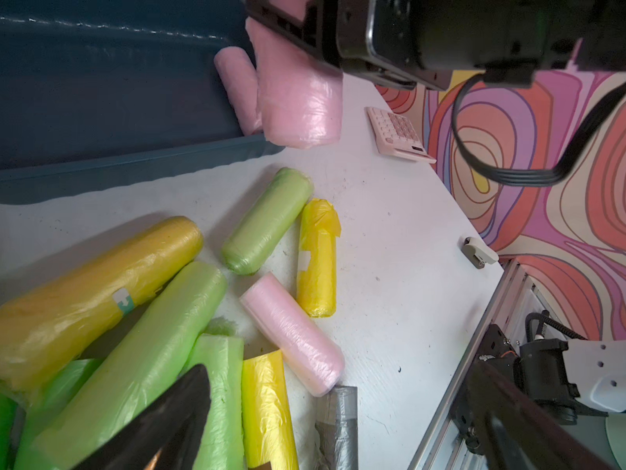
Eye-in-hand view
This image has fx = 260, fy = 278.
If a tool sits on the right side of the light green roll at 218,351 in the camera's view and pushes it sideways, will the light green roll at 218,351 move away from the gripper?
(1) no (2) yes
2
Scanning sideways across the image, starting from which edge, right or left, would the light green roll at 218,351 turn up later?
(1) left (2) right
2
